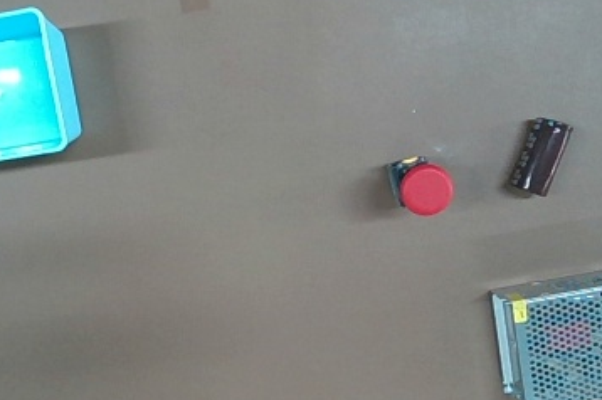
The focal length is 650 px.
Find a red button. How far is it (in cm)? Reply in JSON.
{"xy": [426, 189], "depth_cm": 48.5}
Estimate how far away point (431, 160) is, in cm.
55.6
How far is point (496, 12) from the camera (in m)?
0.536
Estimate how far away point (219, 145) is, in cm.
56.1
